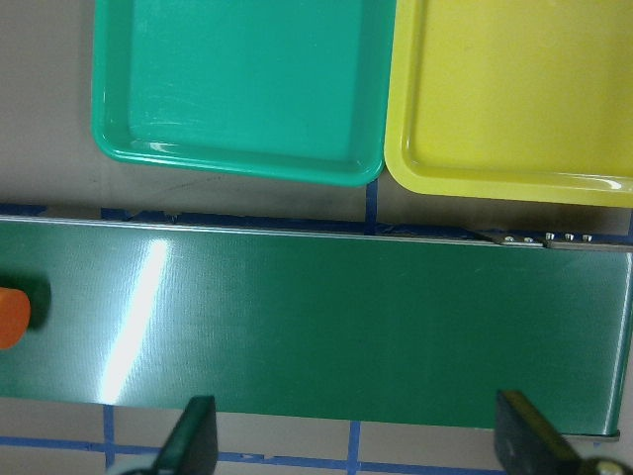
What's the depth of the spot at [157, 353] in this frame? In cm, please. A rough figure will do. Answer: roughly 36 centimetres
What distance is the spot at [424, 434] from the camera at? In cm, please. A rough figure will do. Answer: roughly 45 centimetres
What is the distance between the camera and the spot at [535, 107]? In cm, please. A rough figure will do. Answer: roughly 39 centimetres
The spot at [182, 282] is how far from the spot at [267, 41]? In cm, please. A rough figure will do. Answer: roughly 21 centimetres
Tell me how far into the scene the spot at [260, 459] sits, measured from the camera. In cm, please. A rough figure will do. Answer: roughly 46 centimetres
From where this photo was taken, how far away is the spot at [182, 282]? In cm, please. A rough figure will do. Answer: roughly 36 centimetres
